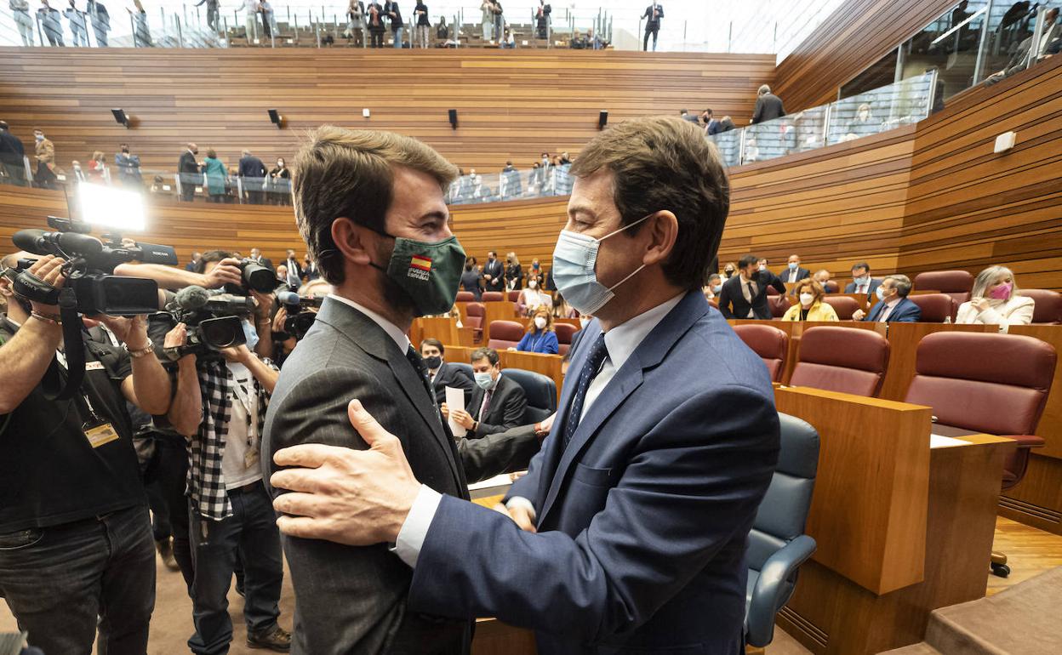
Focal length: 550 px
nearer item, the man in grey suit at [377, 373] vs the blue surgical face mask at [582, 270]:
The man in grey suit.
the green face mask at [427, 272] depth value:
70 cm.
